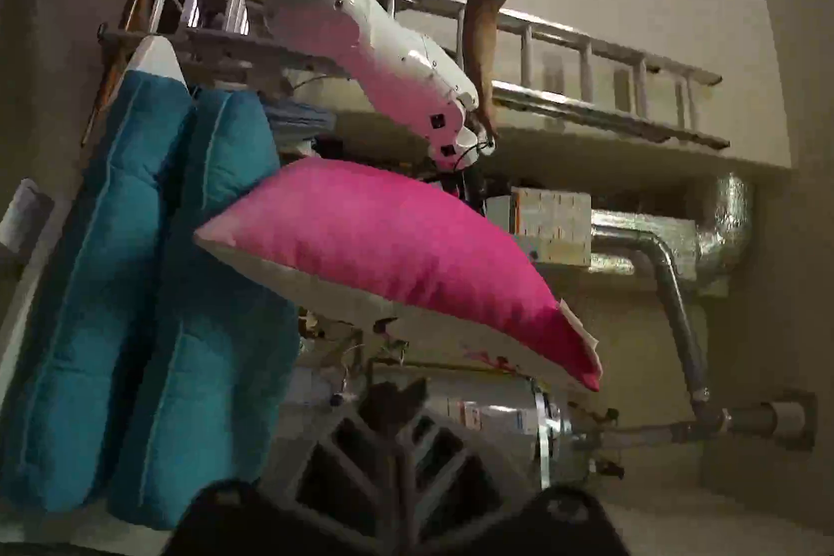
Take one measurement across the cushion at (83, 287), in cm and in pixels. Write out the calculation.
True span ~ 11.0 cm
Edge pixels: (42, 276), (150, 307)
Span in the image = sqrt((150 - 42)**2 + (307 - 276)**2) = 112 px
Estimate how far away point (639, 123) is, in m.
2.053
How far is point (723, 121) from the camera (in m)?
2.208
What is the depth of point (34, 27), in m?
1.282
